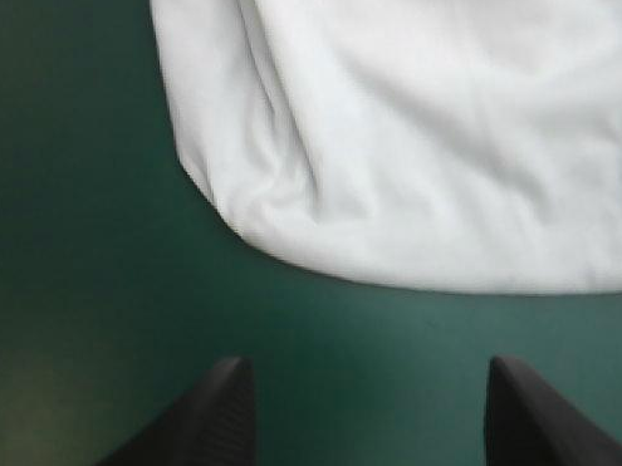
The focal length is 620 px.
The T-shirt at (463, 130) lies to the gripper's right.
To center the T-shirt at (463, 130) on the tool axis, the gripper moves 0.037 meters right and 0.024 meters up.
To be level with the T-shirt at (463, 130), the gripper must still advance 0.148 meters.
